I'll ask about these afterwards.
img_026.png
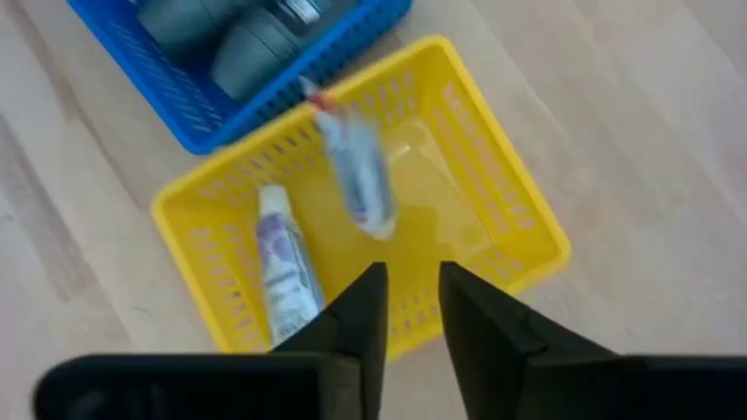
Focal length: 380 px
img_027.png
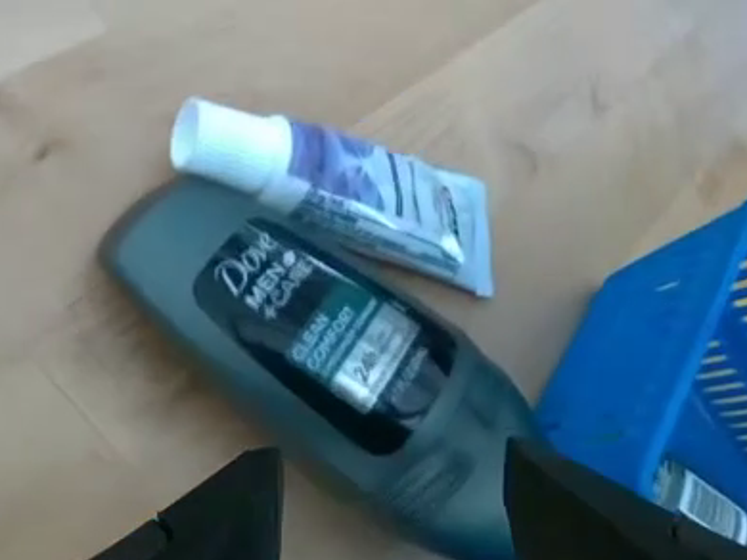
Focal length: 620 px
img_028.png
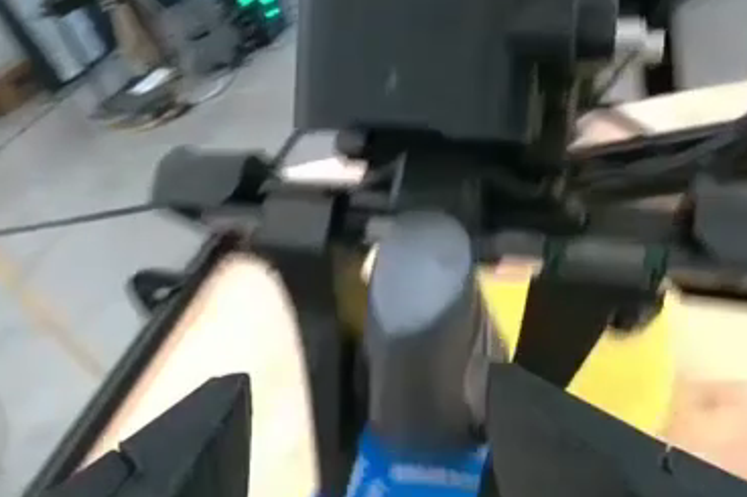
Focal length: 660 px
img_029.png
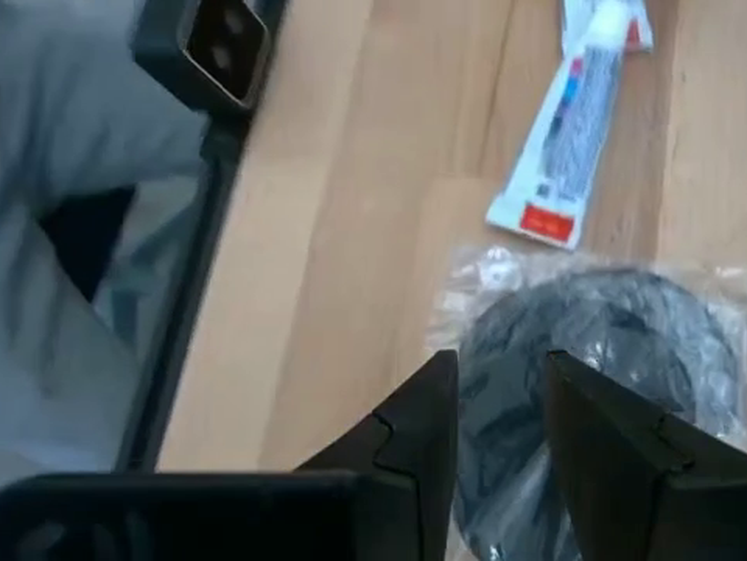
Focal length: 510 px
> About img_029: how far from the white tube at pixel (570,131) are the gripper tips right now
Around 4.6 inches to the white tube at pixel (570,131).
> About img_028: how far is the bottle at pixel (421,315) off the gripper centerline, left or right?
0.5 inches right to line up with the bottle at pixel (421,315).
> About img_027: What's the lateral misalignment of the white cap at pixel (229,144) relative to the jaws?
It comes to 1.3 inches left.
